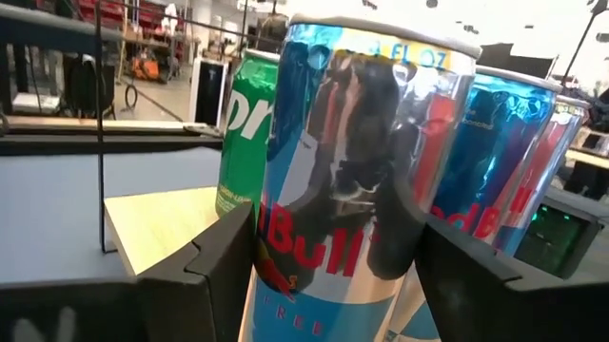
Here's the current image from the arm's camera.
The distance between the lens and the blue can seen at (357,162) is 7.1 cm.
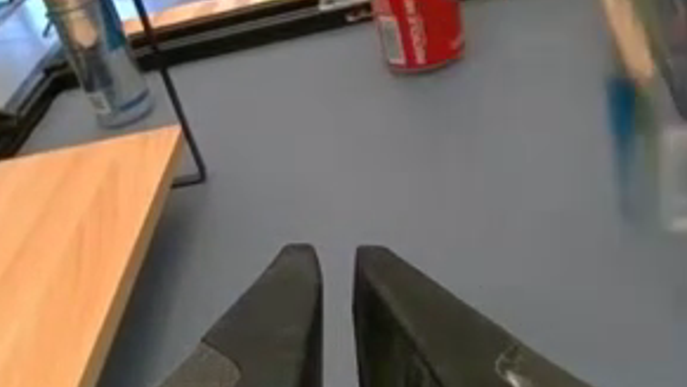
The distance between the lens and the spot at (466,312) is 8.5 cm.
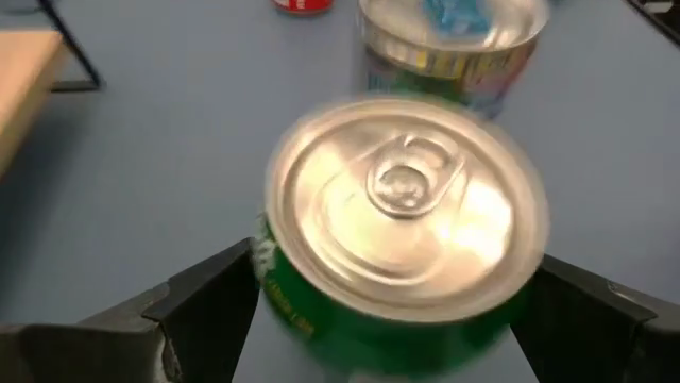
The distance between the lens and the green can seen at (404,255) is 6.7 cm.
